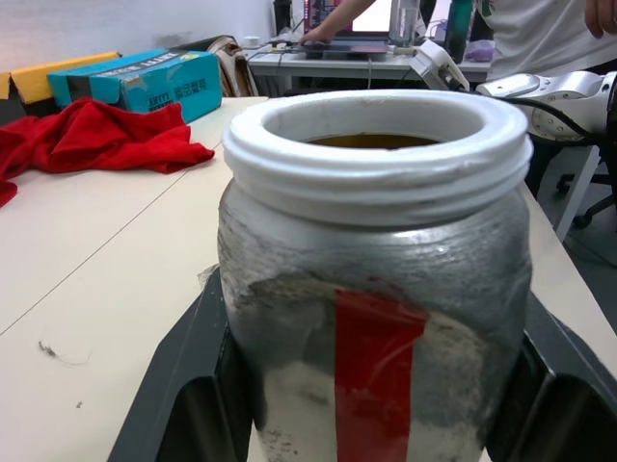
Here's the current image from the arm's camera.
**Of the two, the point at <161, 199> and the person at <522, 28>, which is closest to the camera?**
the point at <161, 199>

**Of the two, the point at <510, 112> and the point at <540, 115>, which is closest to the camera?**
the point at <510, 112>

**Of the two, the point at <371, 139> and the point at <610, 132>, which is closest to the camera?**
the point at <371, 139>

